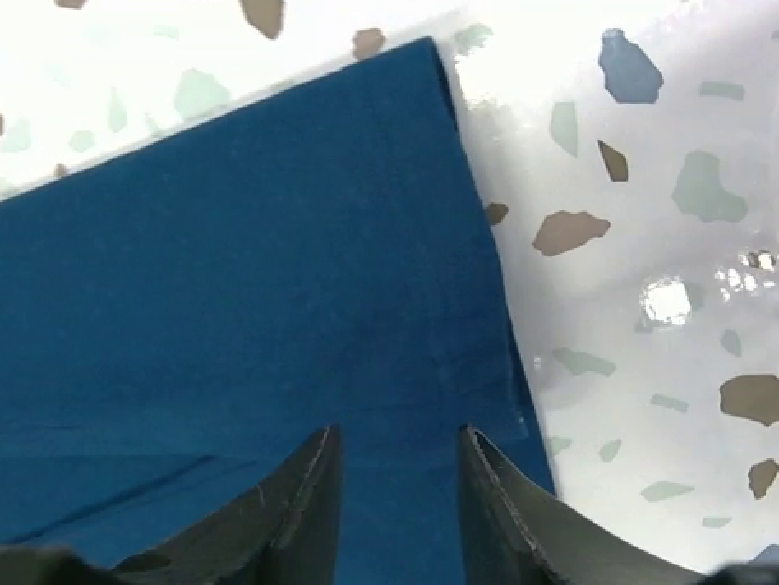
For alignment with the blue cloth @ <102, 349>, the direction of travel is left.
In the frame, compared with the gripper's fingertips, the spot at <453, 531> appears lower.
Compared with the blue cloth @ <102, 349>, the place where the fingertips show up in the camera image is lower.
